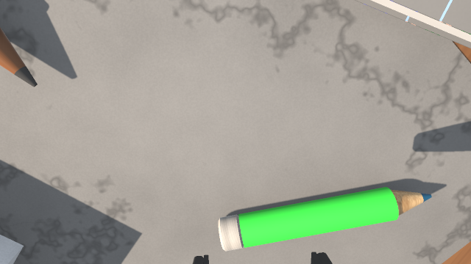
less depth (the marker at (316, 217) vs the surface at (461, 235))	the marker at (316, 217)
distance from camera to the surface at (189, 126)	14.3 centimeters
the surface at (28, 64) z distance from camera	13.3 centimeters
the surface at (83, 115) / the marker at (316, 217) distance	10.8 centimeters
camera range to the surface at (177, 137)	14.5 centimeters
